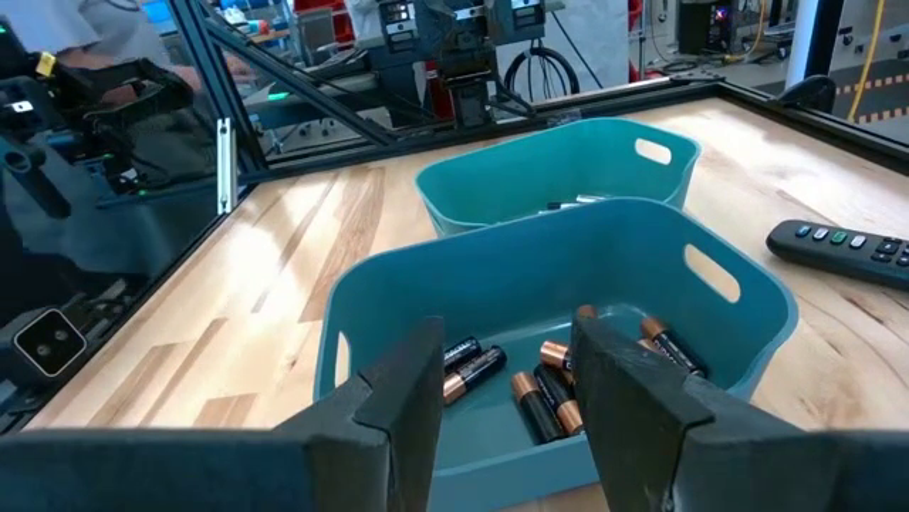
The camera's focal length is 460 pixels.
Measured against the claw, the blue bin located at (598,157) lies right.
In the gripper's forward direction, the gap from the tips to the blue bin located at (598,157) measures 331 mm.
